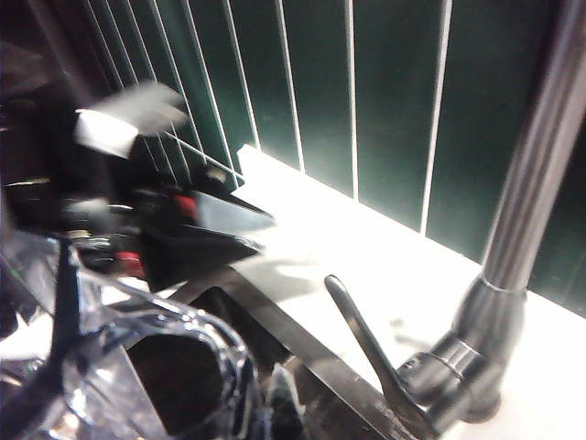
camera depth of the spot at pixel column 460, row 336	26 centimetres
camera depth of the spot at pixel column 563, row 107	15 centimetres
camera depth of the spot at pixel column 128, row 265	29 centimetres
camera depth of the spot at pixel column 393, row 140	34 centimetres
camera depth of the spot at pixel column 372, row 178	38 centimetres
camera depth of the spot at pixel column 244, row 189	54 centimetres
